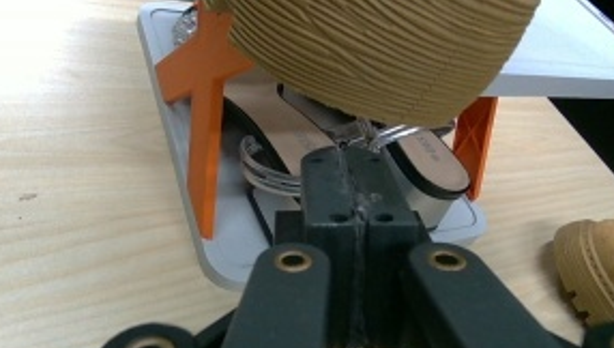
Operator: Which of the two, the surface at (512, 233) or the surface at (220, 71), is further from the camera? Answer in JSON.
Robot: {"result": "surface at (512, 233)"}
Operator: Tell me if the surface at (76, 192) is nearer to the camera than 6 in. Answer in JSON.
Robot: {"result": false}
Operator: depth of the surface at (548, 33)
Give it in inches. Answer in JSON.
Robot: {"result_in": 9.4}
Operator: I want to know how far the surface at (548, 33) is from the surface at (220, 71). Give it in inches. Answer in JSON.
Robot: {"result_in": 6.8}
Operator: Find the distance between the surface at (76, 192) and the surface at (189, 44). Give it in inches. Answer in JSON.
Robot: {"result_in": 4.3}
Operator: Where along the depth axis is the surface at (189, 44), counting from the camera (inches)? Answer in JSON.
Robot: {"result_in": 10.6}
